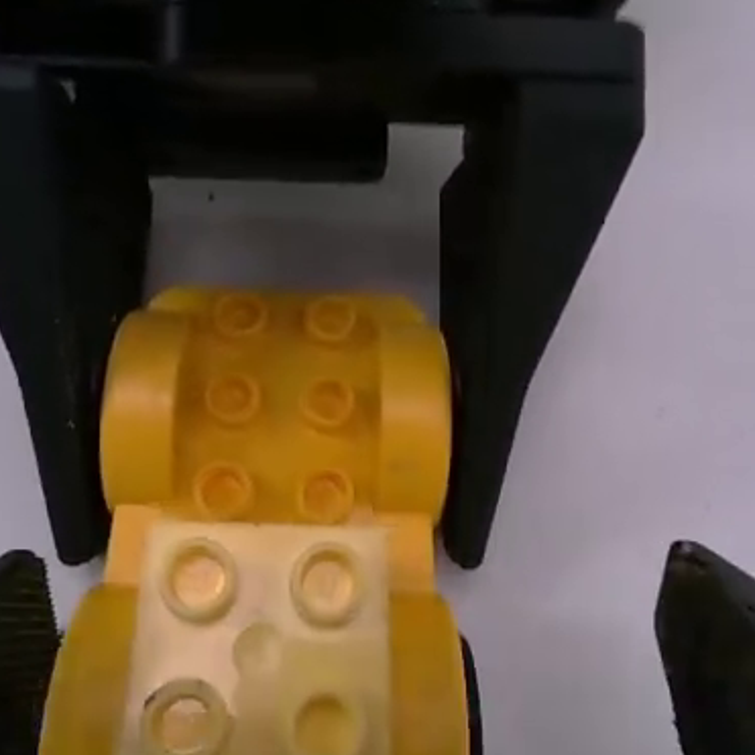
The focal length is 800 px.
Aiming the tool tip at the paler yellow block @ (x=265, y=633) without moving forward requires 10 mm to the left and 5 mm down.
